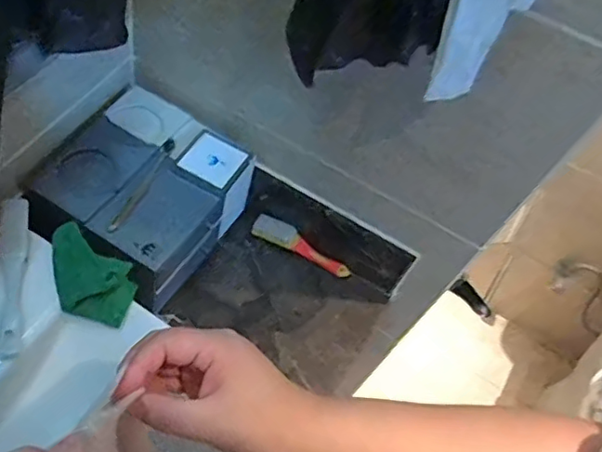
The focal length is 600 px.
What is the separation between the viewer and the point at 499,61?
2.182 feet

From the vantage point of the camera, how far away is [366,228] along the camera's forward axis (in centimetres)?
91.1

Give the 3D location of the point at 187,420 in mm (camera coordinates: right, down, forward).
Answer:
(-70, 119, 356)

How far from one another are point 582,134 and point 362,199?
27.8cm

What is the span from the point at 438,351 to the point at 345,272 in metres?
0.860

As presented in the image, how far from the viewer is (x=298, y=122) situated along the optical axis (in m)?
0.849

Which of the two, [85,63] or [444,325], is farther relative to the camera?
[444,325]

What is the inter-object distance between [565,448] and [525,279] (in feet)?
4.550

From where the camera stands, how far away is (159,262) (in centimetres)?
77.3

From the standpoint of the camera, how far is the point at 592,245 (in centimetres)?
154.1

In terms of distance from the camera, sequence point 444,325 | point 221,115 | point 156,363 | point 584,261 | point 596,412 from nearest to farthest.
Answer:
point 156,363 < point 221,115 < point 596,412 < point 584,261 < point 444,325

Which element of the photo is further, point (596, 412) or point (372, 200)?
point (596, 412)

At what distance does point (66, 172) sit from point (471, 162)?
20.81 inches

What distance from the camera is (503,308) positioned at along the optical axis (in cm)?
184.1

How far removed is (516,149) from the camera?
73.8cm

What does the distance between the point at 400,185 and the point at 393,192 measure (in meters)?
0.016

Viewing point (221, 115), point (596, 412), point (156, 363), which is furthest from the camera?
point (596, 412)

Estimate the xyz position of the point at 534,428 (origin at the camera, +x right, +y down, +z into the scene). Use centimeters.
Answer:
(14.7, 13.1, 41.4)

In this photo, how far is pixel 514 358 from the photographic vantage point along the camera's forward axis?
5.959ft

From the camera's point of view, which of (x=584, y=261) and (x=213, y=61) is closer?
(x=213, y=61)

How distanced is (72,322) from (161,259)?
0.140 m

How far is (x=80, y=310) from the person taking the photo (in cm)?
70.0

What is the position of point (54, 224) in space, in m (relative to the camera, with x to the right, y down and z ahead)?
(-0.323, -0.003, 0.752)
